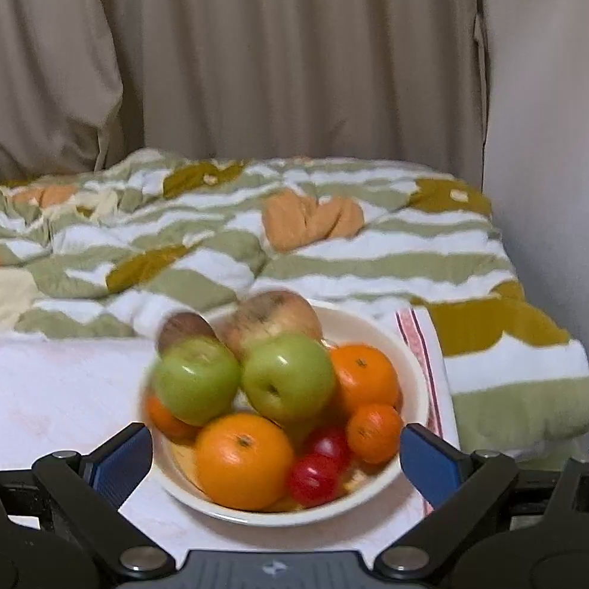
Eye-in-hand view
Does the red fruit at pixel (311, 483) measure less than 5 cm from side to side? Yes
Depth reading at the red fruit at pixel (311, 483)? 22.7 cm
